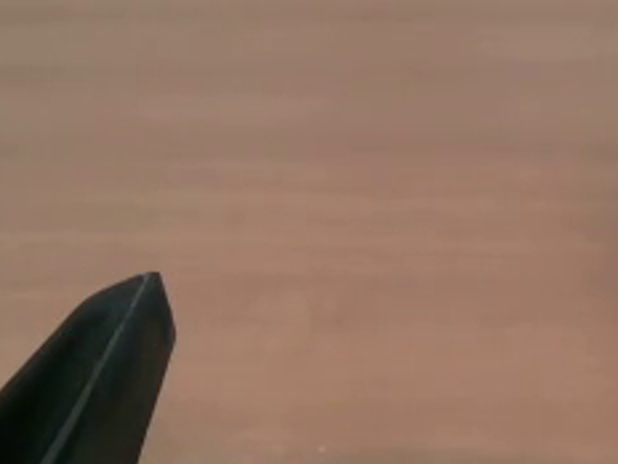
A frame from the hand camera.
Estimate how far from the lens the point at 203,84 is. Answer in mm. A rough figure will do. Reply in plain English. It's about 677 mm away.
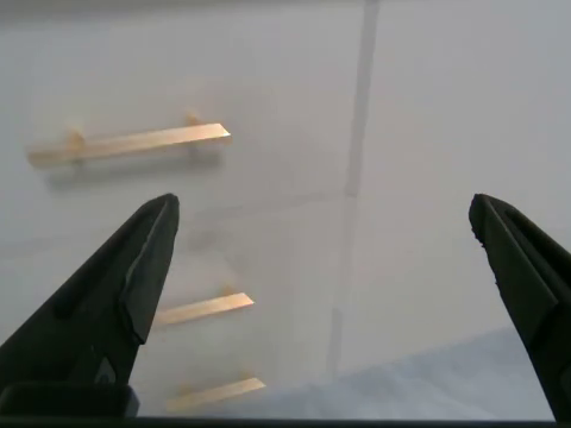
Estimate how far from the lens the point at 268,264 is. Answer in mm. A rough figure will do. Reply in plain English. It's about 478 mm away.
